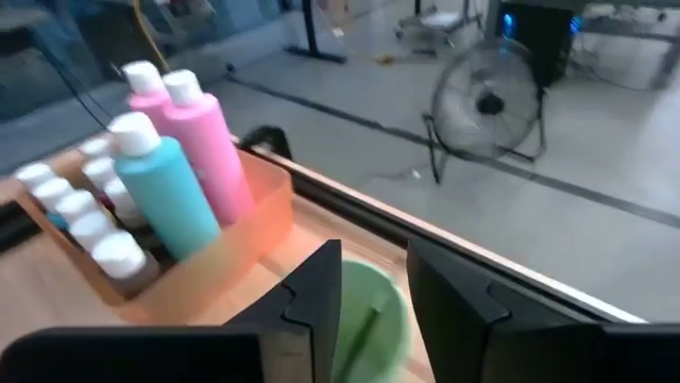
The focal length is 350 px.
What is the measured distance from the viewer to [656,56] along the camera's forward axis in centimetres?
236.3

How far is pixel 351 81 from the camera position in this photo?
269.9 cm

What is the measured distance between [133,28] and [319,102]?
140.0 centimetres

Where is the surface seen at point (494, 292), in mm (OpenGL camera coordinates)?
(30, -20, -69)

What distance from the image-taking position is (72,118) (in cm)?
252.3

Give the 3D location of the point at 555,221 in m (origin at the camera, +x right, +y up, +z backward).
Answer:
(0.898, -0.130, -1.462)

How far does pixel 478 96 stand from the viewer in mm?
1552

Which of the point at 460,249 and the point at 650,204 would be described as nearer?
the point at 460,249

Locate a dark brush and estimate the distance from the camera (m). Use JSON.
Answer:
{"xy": [360, 340], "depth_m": 0.228}

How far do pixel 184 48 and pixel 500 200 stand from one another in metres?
2.888

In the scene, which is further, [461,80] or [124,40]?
[124,40]

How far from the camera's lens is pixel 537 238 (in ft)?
4.608

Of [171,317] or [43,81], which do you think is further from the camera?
[43,81]

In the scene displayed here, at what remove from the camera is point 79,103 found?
2.686 m

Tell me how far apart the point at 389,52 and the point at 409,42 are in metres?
0.309

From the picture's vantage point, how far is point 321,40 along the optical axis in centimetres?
343.1

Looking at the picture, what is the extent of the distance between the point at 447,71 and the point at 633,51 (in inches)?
77.66

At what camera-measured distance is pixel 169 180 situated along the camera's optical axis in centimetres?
26.3
